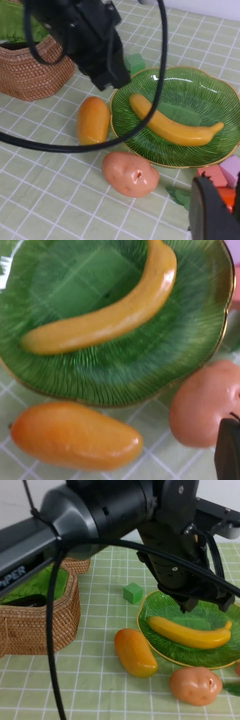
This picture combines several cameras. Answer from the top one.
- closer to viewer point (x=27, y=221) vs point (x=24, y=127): point (x=27, y=221)
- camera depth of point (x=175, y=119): 61 cm
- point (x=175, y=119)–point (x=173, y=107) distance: 3 cm
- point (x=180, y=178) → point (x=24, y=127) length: 32 cm
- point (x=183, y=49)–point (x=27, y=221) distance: 53 cm
